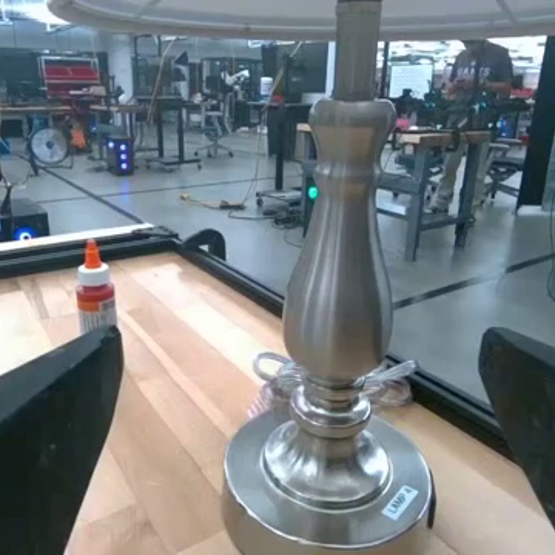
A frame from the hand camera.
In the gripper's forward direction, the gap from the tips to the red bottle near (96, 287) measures 32.6 centimeters.
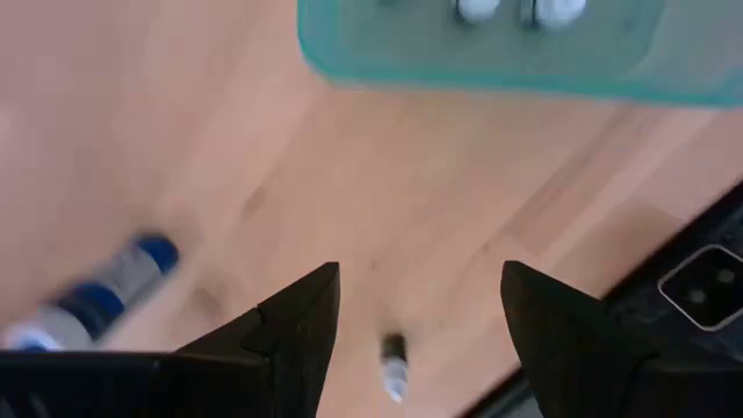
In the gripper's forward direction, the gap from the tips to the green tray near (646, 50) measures 12.5 centimeters.
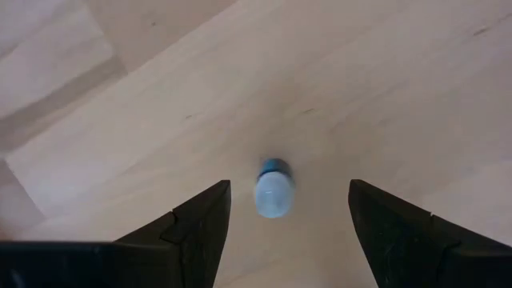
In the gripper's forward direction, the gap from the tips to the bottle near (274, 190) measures 1.3 centimeters.
